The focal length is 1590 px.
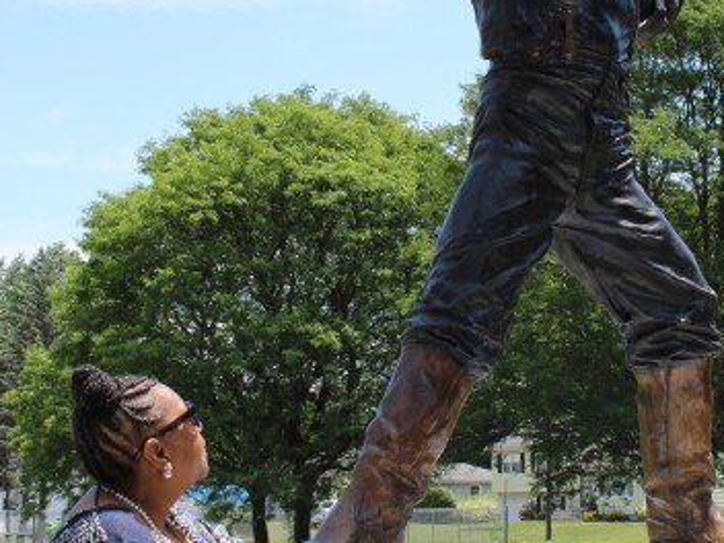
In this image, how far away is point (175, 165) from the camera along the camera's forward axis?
35860mm

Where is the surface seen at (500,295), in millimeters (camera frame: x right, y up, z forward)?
(437, -74, 4986)

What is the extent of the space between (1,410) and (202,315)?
38.0 m

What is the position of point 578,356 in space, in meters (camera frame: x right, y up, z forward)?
(4.27, -1.67, 31.22)

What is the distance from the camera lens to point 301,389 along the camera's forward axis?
34.4 metres

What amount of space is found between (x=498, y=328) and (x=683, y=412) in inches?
31.6

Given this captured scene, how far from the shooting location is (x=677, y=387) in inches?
210

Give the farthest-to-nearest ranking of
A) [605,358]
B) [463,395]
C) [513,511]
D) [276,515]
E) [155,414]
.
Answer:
[513,511] → [276,515] → [605,358] → [463,395] → [155,414]

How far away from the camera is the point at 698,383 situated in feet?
17.5

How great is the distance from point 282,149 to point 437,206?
3.79 m

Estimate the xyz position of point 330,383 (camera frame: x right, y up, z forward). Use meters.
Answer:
(-0.68, -2.41, 34.42)

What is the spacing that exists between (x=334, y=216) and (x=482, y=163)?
1174 inches

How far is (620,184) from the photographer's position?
5258 mm

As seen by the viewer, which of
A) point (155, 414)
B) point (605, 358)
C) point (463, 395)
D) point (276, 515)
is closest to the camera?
point (155, 414)

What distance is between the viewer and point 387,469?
4.78 meters

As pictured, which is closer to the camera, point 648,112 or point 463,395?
point 463,395

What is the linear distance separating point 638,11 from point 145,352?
2782cm

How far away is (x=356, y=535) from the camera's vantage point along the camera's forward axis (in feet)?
15.5

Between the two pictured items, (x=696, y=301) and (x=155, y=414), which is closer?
(x=155, y=414)

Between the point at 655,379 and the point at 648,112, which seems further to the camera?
the point at 648,112

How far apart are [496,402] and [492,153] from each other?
28461 millimetres

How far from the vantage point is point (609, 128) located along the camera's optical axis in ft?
17.1

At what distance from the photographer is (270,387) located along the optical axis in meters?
34.4
